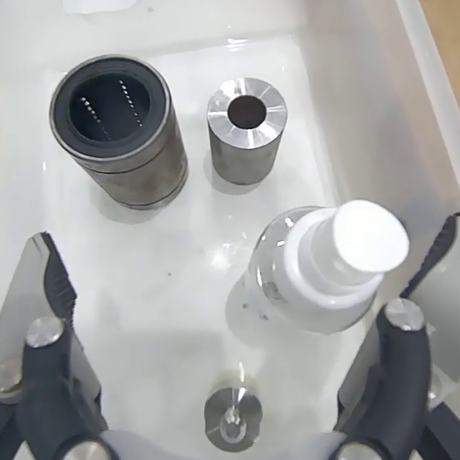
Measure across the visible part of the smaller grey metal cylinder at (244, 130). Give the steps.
True span ≈ 3.5 cm
Edges: (207, 120), (280, 141)
Apparent span = √((280 − 207)² + (141 − 120)²) = 76 px
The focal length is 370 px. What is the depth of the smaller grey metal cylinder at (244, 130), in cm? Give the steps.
Depth = focal length × true span ÷ apparent span = 370 × 3.5 ÷ 76 = 17.0 cm
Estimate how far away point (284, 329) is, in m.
0.20
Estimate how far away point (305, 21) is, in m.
0.23
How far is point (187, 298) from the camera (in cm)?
20.3
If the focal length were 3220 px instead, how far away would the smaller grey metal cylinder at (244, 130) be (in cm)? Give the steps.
Depth = focal length × true span ÷ apparent span = 3220 × 3.5 ÷ 76 = 148.3 cm
